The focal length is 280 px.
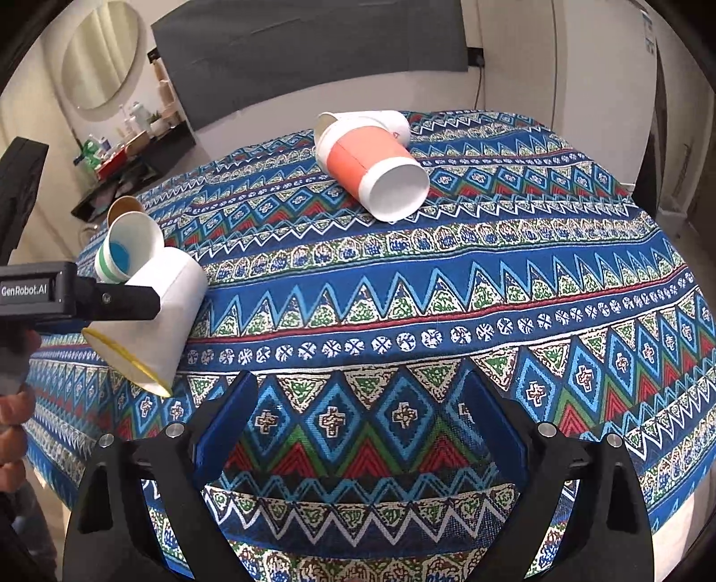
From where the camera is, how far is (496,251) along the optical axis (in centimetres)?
18.0

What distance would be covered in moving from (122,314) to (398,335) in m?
0.15

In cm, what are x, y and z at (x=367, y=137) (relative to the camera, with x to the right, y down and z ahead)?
(0.8, -12.9, 19.5)

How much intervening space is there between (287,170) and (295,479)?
33.2 centimetres

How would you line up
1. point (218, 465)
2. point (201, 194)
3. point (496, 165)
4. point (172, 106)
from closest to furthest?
point (218, 465)
point (496, 165)
point (201, 194)
point (172, 106)

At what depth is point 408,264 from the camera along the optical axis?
0.608 feet

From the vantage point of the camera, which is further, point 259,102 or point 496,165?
point 259,102

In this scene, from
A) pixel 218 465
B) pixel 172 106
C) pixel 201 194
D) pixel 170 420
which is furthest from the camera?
pixel 172 106

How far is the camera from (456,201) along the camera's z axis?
221 mm

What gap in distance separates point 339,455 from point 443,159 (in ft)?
0.98

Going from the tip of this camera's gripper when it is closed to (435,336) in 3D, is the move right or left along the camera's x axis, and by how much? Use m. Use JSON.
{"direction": "right", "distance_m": 0.043}

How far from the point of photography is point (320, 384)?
14.5 centimetres

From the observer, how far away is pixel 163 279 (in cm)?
15.2

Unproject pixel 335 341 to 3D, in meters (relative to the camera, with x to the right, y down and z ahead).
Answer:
(-0.012, 0.025, 0.158)

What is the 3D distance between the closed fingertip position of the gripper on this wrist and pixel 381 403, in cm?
2.1

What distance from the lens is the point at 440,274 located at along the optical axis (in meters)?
0.18

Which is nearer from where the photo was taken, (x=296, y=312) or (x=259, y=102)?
(x=296, y=312)

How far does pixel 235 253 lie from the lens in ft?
0.74

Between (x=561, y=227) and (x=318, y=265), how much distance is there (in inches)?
8.21

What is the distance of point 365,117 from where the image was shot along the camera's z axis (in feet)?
0.71

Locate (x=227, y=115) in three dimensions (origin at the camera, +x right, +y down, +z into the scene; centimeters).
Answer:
(-53.5, -75.1, 85.5)

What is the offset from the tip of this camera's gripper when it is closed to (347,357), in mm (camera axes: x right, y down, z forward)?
(-7, -4, 22)

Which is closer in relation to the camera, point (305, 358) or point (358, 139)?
point (305, 358)

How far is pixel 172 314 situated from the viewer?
5.86 inches

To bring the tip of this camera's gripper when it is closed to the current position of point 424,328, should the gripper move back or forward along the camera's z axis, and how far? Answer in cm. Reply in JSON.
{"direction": "forward", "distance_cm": 2.4}

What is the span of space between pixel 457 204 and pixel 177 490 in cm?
25.1

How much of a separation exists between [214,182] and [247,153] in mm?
96
